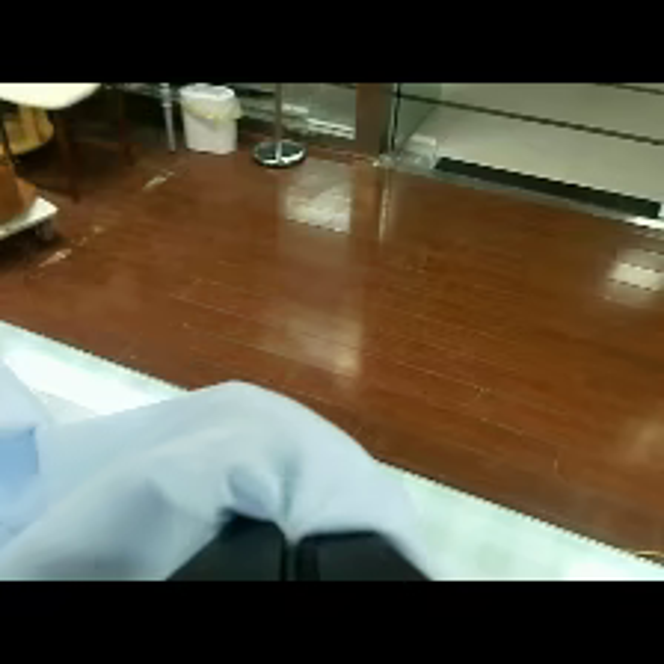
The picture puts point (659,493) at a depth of 2.1 m.
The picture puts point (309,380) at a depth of 2.5 m.
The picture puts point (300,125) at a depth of 4.1 m.
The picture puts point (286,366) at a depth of 2.6 m.
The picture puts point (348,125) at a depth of 4.0 m.
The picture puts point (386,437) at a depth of 2.3 m.
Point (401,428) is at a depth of 2.3 m.
